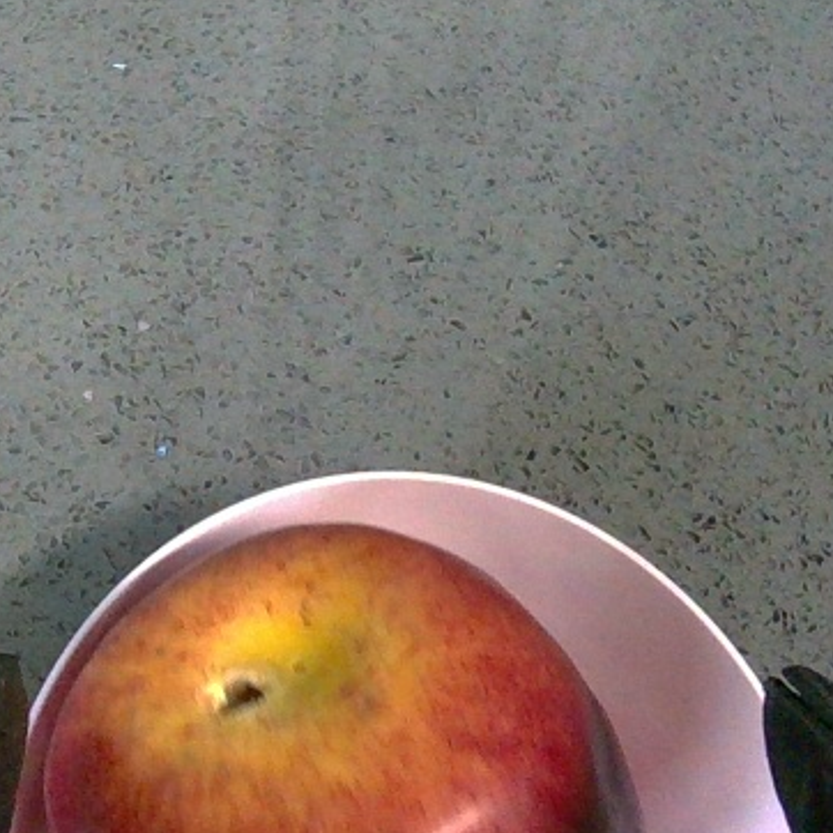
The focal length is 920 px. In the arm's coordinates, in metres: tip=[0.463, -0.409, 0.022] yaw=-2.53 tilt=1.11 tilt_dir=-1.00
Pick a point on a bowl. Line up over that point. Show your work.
Bowl: at (654, 677)
Going straight down, the gripper lands at: (382, 693)
Gap right in the image ~ 0.043 m
Gap up in the image ~ 0.013 m
Image right, in the arm's axes = (cos(yaw), sin(yaw)) = (cos(-2.53), sin(-2.53)) = (-0.819, -0.574)
Image up, in the arm's axes = (-sin(yaw), cos(yaw)) = (0.574, -0.819)
Move = gap right * image right + gap up * image up = 0.043 * (-0.819, -0.574) + 0.013 * (0.574, -0.819) = (-0.028, -0.035) m
New position = tip + move = (0.463, -0.409) + (-0.028, -0.035) = (0.435, -0.444) m
Distance to move = sqrt((-0.028)**2 + (-0.035)**2) = 0.045 m
Lined up before moving (within 0.02 m)? 0.045 >= 0.02, so no
